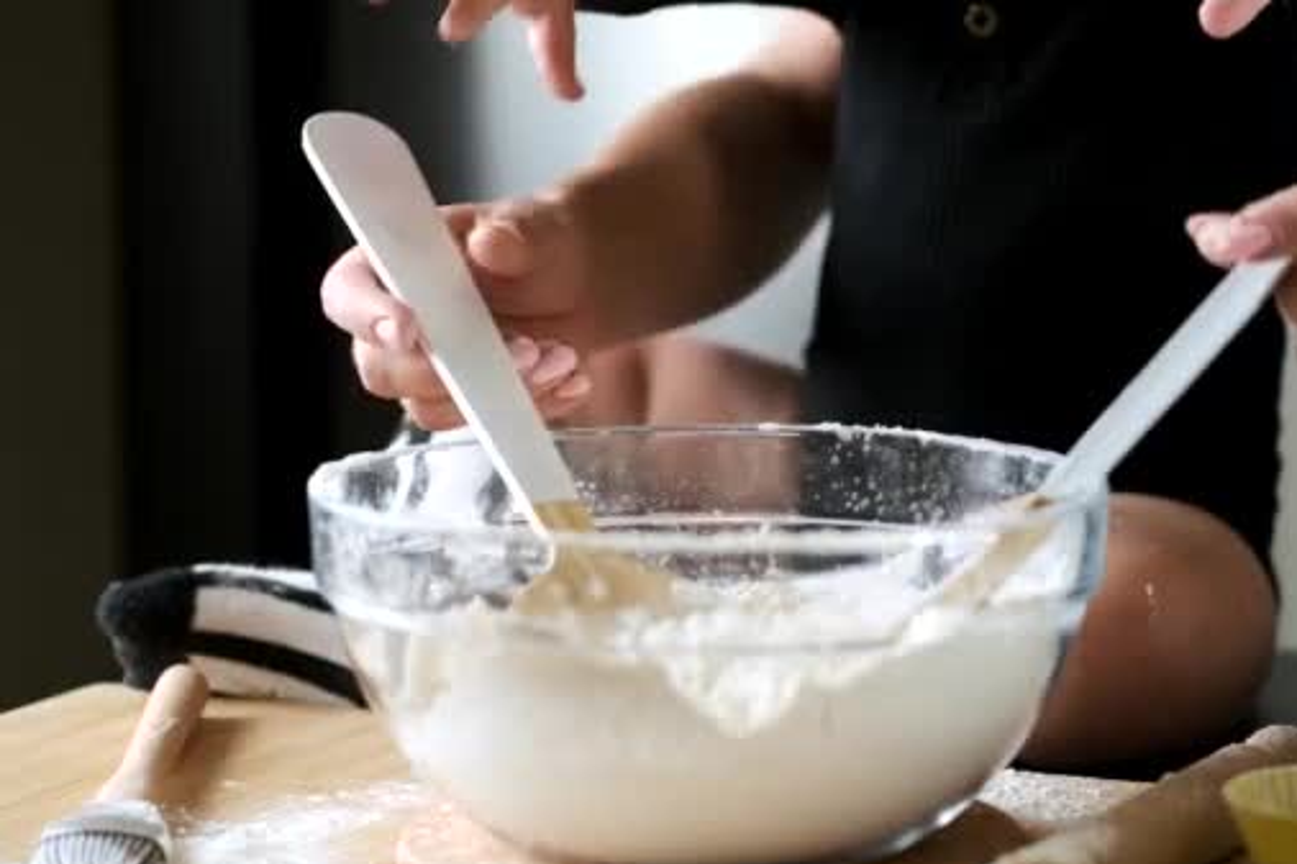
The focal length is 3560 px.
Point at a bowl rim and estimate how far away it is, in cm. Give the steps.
Position in the image: (708, 539)
Edge pixels: (308, 493), (1100, 501)
Apparent span = √((1100 − 308)² + (501 − 493)²) = 792 px
Actual span ≈ 23.7 cm
Distance = focal length × actual span / apparent span = 3560 × 23.7 / 792 = 106.5 cm
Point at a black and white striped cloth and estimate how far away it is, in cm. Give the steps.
Position in the image: (231, 631)
Edge pixels: (98, 606), (347, 657)
Apparent span = √((347 − 98)² + (657 − 606)²) = 254 px
Actual span ≈ 9.8 cm
Distance = focal length × actual span / apparent span = 3560 × 9.8 / 254 = 137.4 cm
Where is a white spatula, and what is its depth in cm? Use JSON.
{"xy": [1213, 319], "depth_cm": 111.5}
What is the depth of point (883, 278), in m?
1.739
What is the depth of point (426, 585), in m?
1.092
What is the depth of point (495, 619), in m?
1.050
